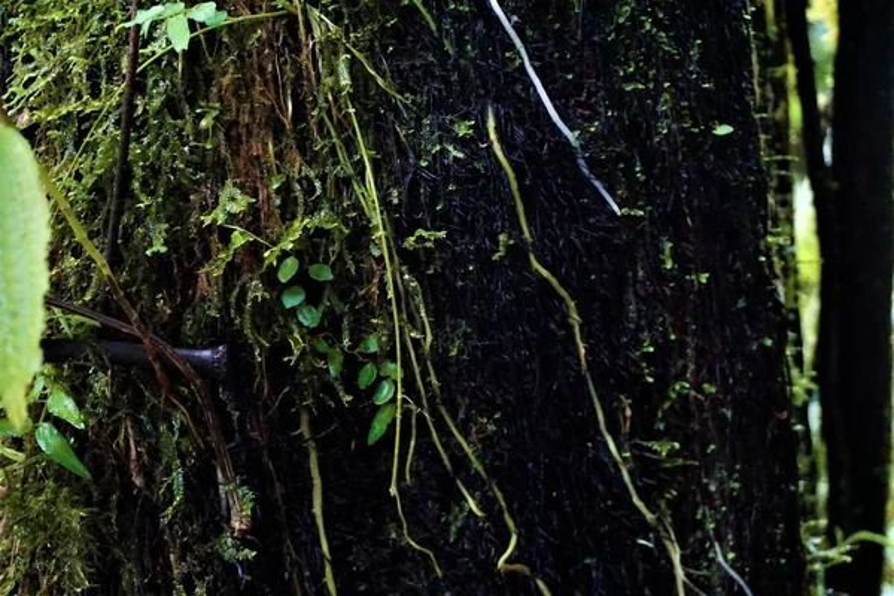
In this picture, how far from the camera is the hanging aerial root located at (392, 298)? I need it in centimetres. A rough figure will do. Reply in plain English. Maybe 67 centimetres.
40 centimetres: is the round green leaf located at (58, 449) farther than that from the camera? Yes
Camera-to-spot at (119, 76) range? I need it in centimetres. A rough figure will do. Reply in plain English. 68 centimetres or so.
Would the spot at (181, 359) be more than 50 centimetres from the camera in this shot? Yes
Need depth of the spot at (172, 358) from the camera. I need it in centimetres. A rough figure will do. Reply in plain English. About 64 centimetres.
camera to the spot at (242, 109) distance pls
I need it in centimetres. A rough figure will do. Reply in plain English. Looks like 67 centimetres.
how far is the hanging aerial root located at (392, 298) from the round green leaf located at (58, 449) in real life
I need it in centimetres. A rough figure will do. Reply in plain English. I'd say 25 centimetres.
